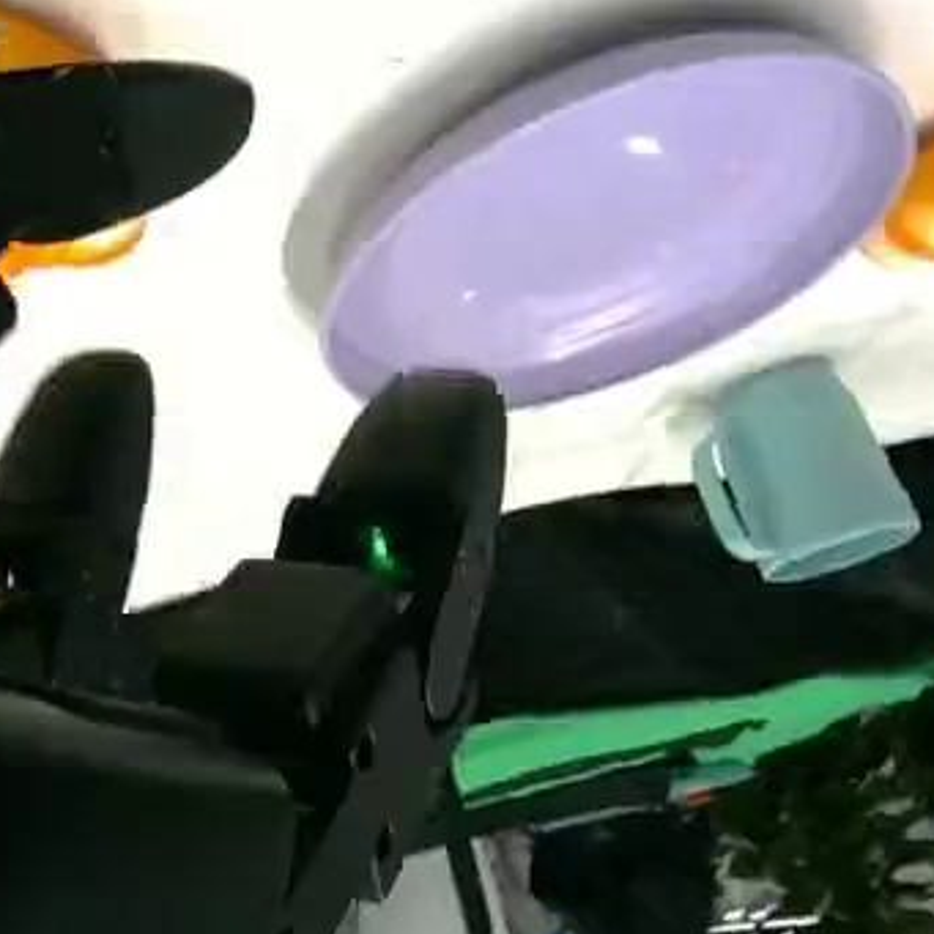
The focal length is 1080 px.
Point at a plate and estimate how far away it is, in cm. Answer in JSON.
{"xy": [617, 217], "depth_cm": 36.7}
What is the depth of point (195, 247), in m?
0.330
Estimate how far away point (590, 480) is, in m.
0.641
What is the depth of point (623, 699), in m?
0.954
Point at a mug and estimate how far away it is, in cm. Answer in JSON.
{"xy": [795, 477], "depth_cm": 51.7}
